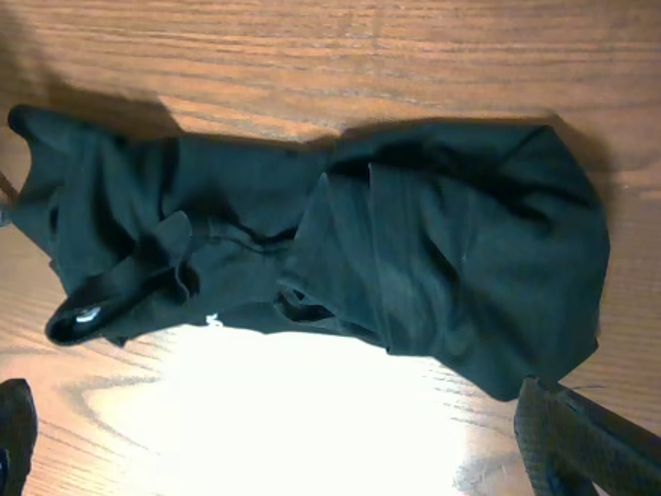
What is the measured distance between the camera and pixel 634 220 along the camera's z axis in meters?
0.32

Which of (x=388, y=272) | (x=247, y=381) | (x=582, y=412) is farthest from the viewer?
(x=247, y=381)

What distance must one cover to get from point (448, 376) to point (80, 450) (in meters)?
0.34

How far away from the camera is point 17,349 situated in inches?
16.66

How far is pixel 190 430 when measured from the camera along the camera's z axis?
1.319 feet

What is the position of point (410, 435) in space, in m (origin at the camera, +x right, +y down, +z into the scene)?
(0.057, 0.137, 0.368)

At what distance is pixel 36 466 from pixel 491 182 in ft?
1.56

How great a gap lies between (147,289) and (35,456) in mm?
255

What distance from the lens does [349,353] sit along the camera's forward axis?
1.203 ft

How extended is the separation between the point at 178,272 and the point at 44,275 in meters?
0.16

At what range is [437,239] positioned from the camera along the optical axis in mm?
295

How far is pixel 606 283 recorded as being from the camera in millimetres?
329

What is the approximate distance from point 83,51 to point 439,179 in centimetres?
29.3

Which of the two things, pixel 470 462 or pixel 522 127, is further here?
pixel 470 462

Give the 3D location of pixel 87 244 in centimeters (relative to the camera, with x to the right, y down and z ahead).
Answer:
(-16.5, -0.2, 31.5)

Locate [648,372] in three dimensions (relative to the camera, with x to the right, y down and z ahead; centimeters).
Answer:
(19.9, 7.8, 33.4)

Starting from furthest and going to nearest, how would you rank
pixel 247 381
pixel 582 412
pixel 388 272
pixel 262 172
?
pixel 247 381 → pixel 262 172 → pixel 388 272 → pixel 582 412

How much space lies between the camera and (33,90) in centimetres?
37.8

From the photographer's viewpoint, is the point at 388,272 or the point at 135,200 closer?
the point at 388,272

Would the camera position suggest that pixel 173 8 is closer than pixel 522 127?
No

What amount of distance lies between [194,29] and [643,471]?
36.5 centimetres

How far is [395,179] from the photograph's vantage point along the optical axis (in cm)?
30.2

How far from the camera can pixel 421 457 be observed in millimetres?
370
